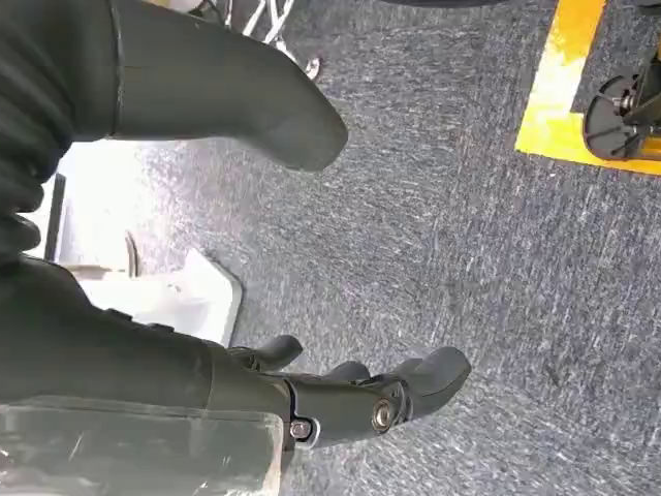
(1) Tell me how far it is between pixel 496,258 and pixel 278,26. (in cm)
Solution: About 70.5 cm
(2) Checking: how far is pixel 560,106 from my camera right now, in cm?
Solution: About 56.8 cm
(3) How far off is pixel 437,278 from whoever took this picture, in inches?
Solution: About 27.2 in
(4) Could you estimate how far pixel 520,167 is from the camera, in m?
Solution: About 0.603 m
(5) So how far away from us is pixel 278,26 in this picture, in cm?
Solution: About 97.9 cm
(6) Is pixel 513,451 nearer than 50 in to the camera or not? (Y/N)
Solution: Y
